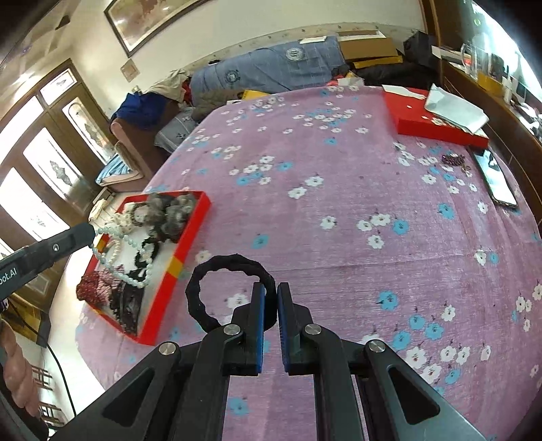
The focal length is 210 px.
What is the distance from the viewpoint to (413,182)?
255 mm

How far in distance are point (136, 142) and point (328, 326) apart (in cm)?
195.9

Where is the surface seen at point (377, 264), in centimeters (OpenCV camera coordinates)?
(12.6, 3.5, 21.5)

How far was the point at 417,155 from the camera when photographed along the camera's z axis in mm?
279

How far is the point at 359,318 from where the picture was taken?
18.9 centimetres

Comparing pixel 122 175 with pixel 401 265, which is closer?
pixel 401 265

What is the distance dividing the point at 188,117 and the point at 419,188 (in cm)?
194.2

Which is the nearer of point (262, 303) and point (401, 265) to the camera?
point (262, 303)

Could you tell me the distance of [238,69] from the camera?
4.353 ft

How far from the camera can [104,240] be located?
0.378 metres

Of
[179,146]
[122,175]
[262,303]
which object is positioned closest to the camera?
[262,303]

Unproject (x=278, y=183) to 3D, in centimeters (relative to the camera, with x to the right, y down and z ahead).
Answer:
(1.9, -8.3, 33.5)

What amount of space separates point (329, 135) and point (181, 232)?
0.335 metres

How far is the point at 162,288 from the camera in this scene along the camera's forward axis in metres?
0.258

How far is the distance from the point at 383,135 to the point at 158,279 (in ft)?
1.594

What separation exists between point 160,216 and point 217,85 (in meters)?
1.762

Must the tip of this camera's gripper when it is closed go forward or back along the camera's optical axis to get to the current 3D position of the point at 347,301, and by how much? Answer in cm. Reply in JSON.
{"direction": "forward", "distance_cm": 7.4}

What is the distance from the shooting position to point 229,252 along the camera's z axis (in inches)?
11.32

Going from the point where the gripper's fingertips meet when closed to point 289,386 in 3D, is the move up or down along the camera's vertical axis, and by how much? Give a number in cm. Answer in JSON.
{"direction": "down", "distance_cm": 11.8}

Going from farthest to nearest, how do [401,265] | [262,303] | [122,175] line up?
[122,175]
[401,265]
[262,303]

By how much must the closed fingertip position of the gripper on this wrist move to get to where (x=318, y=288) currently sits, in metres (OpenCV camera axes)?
(0.056, 0.024, 0.093)

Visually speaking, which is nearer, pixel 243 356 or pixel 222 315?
pixel 243 356

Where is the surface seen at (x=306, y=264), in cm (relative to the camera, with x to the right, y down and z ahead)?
(4.6, 3.6, 24.3)

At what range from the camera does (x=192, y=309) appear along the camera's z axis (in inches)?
4.59

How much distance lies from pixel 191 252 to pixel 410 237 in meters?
0.312

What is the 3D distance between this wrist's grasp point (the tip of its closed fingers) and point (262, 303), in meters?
0.030

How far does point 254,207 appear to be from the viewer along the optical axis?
0.322m
